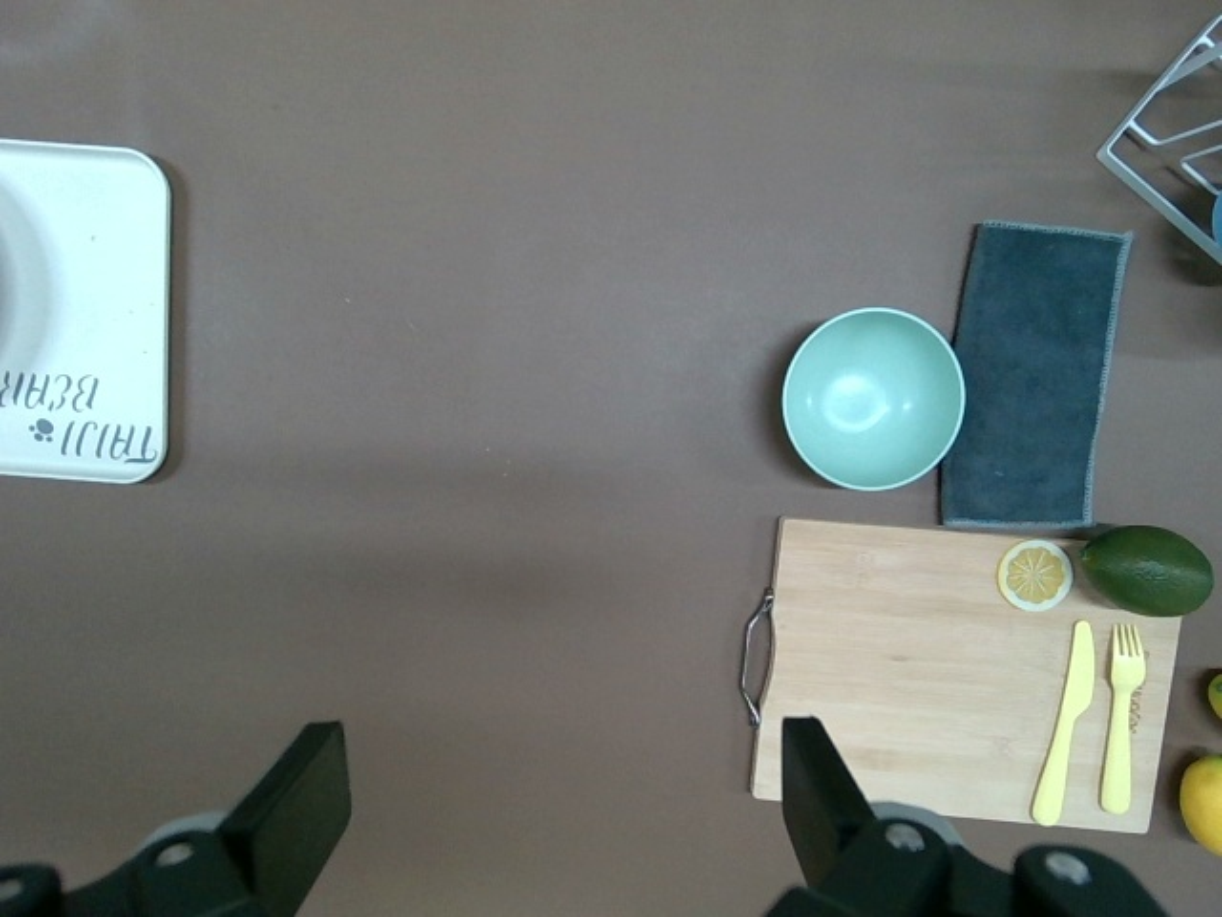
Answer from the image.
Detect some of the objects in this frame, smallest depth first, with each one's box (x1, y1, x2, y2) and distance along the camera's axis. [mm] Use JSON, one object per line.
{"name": "green avocado", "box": [1081, 525, 1214, 617], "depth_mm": 526}
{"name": "white dish rack", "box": [1098, 15, 1222, 264], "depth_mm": 567}
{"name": "mint green bowl", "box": [783, 308, 966, 491], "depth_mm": 574}
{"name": "dark blue cloth", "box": [941, 222, 1132, 529], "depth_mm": 576}
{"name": "white tray", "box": [0, 139, 170, 483], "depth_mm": 582}
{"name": "yellow lemon", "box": [997, 539, 1073, 611], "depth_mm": 582}
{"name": "yellow fork", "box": [1102, 625, 1146, 814], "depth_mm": 583}
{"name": "wooden cutting board", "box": [752, 520, 1180, 833], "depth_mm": 594}
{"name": "yellow knife", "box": [1031, 621, 1096, 825], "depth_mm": 597}

